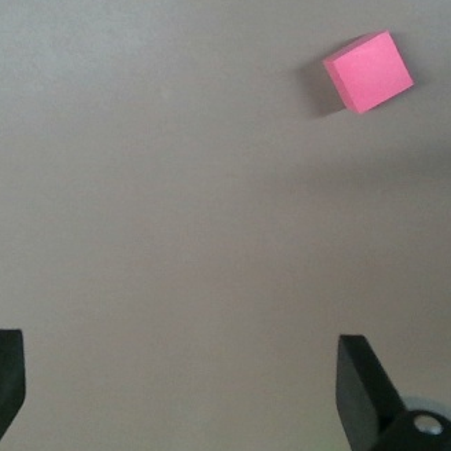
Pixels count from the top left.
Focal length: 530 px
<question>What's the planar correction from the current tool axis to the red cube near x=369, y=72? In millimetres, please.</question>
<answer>159 right, 118 up</answer>
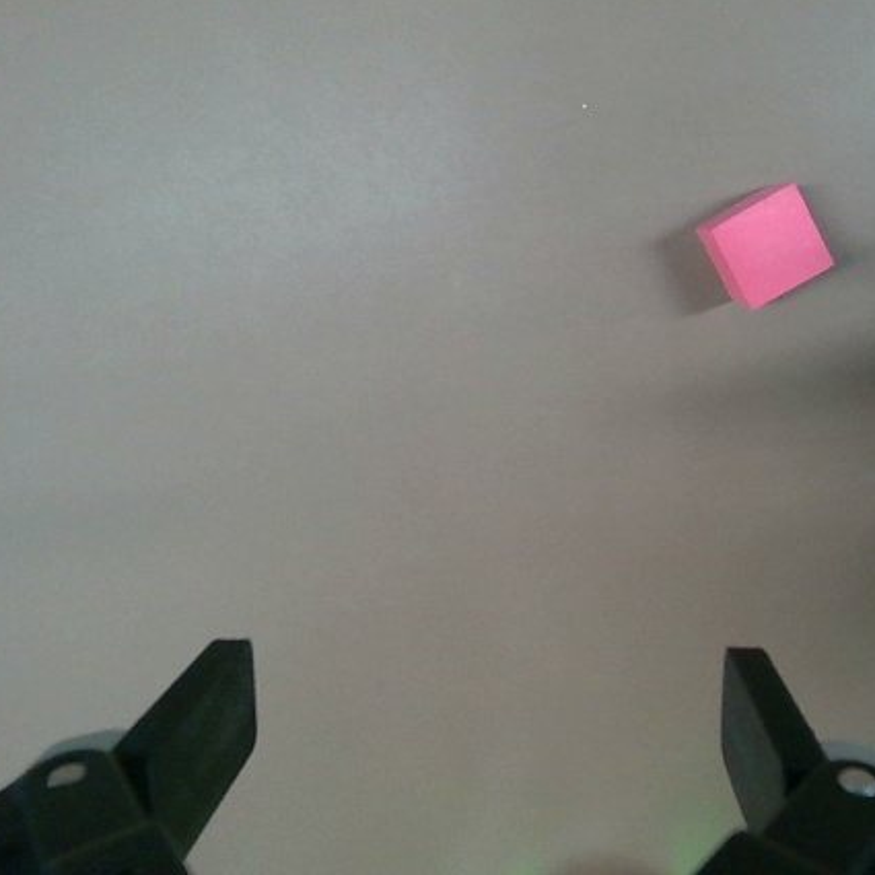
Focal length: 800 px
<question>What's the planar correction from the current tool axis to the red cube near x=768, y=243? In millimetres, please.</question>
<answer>155 right, 124 up</answer>
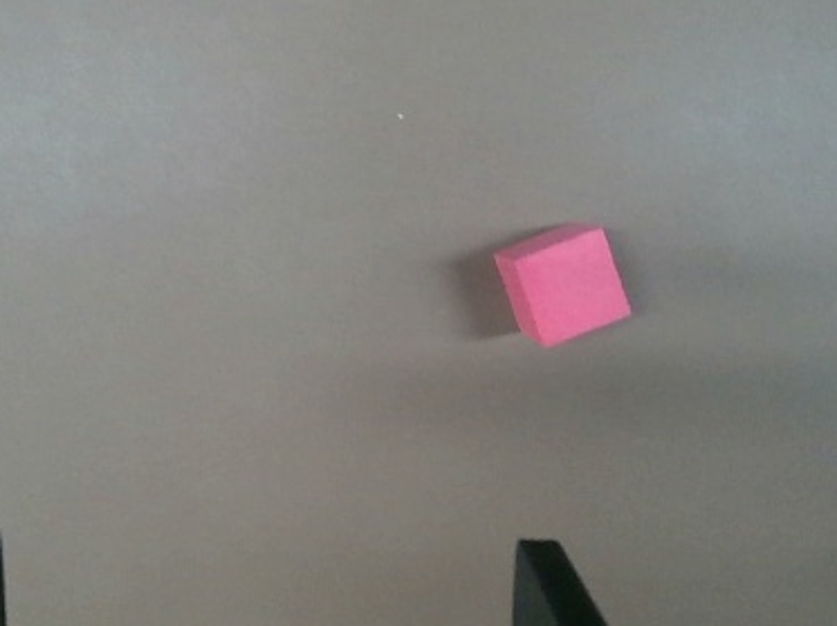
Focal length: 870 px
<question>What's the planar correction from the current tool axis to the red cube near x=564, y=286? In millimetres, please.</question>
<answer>166 right, 12 up</answer>
